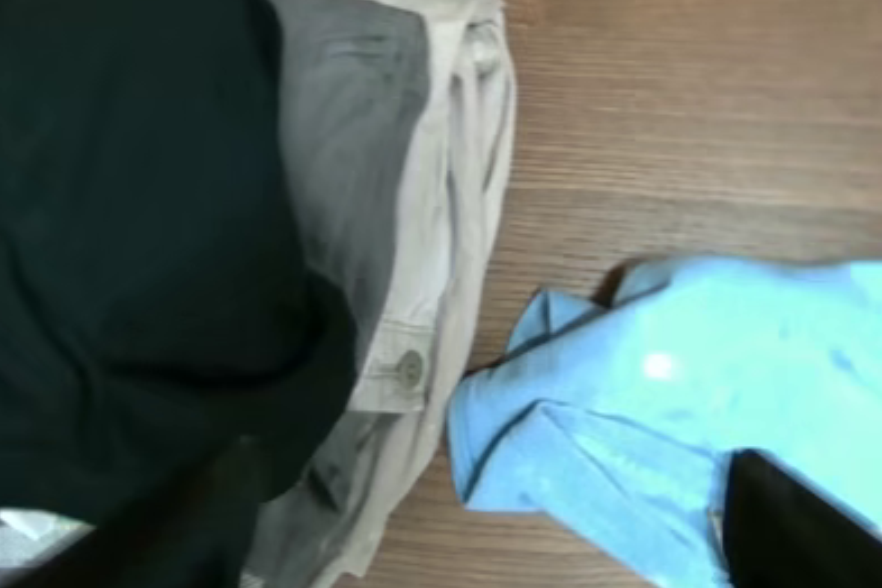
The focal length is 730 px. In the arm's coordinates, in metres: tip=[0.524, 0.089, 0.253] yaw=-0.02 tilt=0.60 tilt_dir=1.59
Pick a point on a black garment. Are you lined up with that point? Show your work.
Black garment: pixel (66, 319)
Where the gripper would land if lowered vertically: (506, 366)
Offset right in the picture ≈ -0.156 m
Offset up in the picture ≈ 0.019 m
Picture right, in the arm's axes = (cos(yaw), sin(yaw)) = (cos(-0.02), sin(-0.02)) = (1.000, -0.020)
Picture up, in the arm's axes = (-sin(yaw), cos(yaw)) = (0.020, 1.000)
Move = offset right × picture right + offset up × picture up = -0.156 × (1.000, -0.020) + 0.019 × (0.020, 1.000) = (-0.156, 0.022) m
Target = tip + move = (0.524, 0.089) + (-0.156, 0.022) = (0.368, 0.111) m
Distance to move = √((-0.156)² + 0.022²) = 0.158 m
Lined up (within 0.02 m)? 0.158 ≥ 0.02, so no
